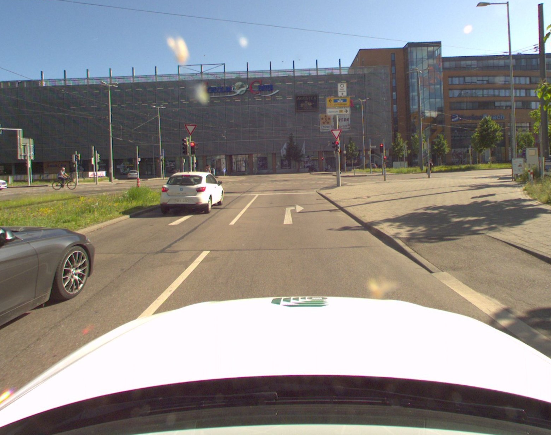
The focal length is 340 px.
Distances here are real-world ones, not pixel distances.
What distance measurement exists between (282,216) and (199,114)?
72344 mm

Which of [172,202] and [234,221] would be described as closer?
[234,221]

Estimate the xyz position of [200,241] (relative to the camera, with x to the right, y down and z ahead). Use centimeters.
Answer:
(-166, 48, 786)

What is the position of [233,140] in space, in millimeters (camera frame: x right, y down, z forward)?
(-9578, -17529, 77893)

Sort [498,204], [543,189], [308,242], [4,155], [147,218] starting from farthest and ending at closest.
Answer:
[4,155], [543,189], [147,218], [498,204], [308,242]

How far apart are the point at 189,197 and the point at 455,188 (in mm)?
12224

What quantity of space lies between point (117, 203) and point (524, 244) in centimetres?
1318

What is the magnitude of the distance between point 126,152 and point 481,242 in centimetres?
8383

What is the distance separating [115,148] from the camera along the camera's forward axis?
79.5m

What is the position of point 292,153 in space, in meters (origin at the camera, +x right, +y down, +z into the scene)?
(3.51, -12.80, 68.26)

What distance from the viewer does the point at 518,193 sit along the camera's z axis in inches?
483

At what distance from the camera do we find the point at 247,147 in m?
77.8

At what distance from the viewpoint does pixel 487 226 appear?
7.41 metres

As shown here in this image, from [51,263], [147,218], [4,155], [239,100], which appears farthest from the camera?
[4,155]

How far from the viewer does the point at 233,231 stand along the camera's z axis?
28.4 feet

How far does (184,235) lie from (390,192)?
11125 mm

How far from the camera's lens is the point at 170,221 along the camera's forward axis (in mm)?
10502

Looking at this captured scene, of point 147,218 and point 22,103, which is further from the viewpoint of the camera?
point 22,103

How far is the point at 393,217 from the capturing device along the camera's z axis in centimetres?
941

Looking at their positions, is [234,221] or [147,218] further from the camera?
[147,218]

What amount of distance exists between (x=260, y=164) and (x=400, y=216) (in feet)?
232

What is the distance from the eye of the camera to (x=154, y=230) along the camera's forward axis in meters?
9.14

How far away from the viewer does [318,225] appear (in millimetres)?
9497
